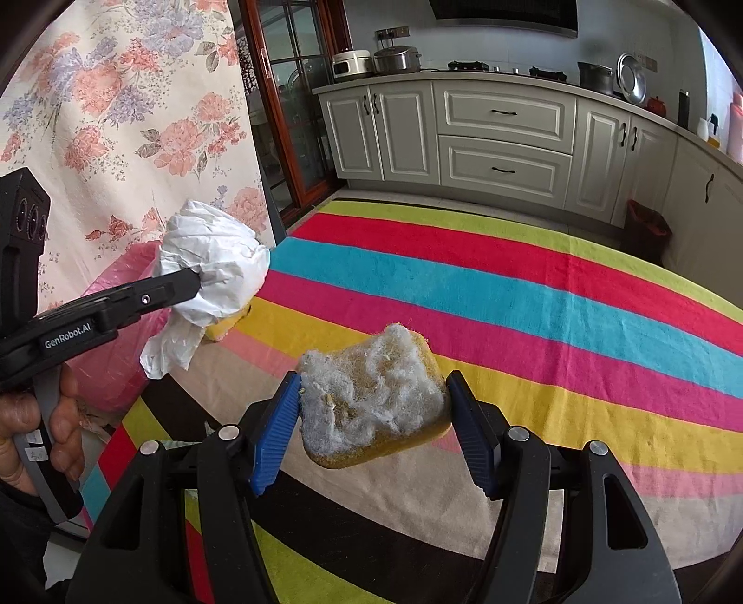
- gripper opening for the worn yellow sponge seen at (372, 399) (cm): 5.9
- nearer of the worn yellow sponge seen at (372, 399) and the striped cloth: worn yellow sponge
